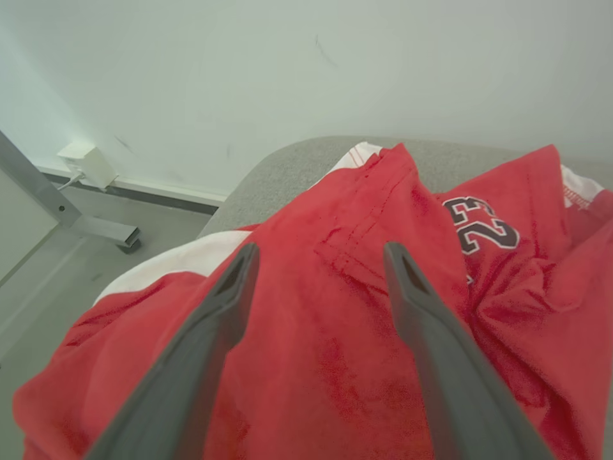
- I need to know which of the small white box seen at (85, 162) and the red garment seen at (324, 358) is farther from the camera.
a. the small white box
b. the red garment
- a.
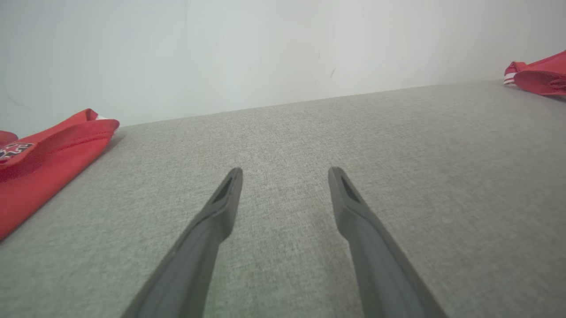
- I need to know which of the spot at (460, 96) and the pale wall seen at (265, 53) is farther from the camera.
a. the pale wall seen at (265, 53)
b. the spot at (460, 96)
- a.
